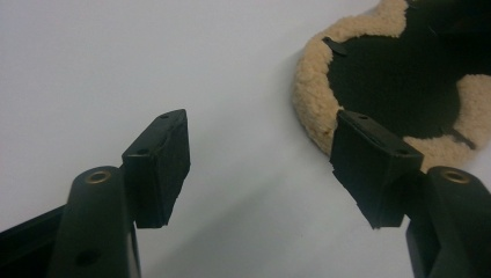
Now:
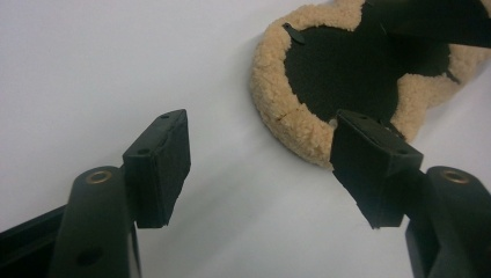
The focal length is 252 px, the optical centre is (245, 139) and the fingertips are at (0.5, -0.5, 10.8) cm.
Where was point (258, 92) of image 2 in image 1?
[302, 106]
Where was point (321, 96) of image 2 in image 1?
[370, 106]
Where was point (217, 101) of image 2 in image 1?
[260, 119]
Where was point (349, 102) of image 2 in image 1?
[402, 110]
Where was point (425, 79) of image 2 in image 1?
[490, 79]
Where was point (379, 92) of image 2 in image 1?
[435, 97]
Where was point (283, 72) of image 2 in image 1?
[327, 85]
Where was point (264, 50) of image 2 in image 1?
[305, 65]
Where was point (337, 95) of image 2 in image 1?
[387, 104]
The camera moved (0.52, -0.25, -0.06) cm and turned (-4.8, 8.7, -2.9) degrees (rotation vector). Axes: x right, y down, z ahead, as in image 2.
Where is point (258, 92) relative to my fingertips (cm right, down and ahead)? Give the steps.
In image 1: (302, 106)
Lens distortion: small
With the camera's turn undone = (302, 106) rotated by (4.8, -8.7, 2.9) degrees = (265, 87)
Disparity in x = 265 - 258 = 7 px, too small to triangulate
Estimated depth: about 17.0 cm
Right of the camera = (x - centre x) * depth / focal length = (258 - 245) * 17.0 / 252 = 0.9 cm
Down from the camera = (y - centre y) * depth / focal length = (92 - 139) * 17.0 / 252 = -3.2 cm
From the fingertips = (right, down, depth) - fingertips = (0.9, -3.2, 17.0) - (0.5, -0.5, 10.8) = (0.4, -2.7, 6.2) cm
Is that point where the fingertips would close? no
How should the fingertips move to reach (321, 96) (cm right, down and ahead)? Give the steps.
In image 1: (370, 106)
Lens distortion: small
With the camera's turn undone = (370, 106) rotated by (4.8, -8.7, 2.9) degrees = (329, 92)
Disparity in x = 329 - 321 = 8 px, too small to triangulate
Estimated depth: about 17.1 cm
Right of the camera = (x - centre x) * depth / focal length = (321 - 245) * 17.1 / 252 = 5.2 cm
Down from the camera = (y - centre y) * depth / focal length = (96 - 139) * 17.1 / 252 = -2.9 cm
From the fingertips = (right, down, depth) - fingertips = (5.2, -2.9, 17.1) - (0.5, -0.5, 10.8) = (4.7, -2.4, 6.3) cm
Is that point where the fingertips would close? no
